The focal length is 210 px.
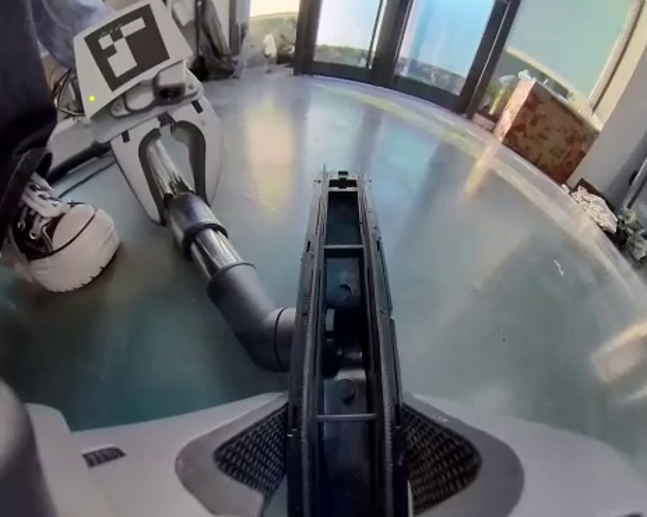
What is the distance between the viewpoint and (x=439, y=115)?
3.764ft

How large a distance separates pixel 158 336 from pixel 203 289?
0.055 meters

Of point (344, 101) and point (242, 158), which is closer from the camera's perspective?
point (242, 158)

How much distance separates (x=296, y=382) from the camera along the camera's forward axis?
0.090m

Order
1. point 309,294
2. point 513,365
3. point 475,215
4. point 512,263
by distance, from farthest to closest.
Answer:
point 475,215, point 512,263, point 513,365, point 309,294

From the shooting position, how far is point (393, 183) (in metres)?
0.339

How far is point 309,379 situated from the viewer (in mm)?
90

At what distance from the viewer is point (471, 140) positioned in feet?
2.680

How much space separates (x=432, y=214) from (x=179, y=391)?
354mm

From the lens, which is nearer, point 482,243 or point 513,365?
point 513,365

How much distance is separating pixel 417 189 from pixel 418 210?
2.73 inches

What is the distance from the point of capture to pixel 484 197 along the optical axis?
37.7 centimetres

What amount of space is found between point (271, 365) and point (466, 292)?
206 millimetres

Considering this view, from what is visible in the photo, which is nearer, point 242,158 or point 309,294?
point 309,294

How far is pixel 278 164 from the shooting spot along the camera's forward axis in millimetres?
344

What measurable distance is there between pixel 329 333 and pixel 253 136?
47.7 centimetres

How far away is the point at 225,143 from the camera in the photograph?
1.340 feet

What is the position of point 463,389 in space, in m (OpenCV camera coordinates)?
(0.114, 0.105, 0.131)

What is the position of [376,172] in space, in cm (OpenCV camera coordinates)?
(9.0, -15.2, 36.0)

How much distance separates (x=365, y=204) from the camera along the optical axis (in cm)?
14.9

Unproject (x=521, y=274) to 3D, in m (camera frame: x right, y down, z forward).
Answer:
(0.283, 0.013, 0.232)

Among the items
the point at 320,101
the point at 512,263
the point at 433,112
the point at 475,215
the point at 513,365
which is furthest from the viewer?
the point at 433,112

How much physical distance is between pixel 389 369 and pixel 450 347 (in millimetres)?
110
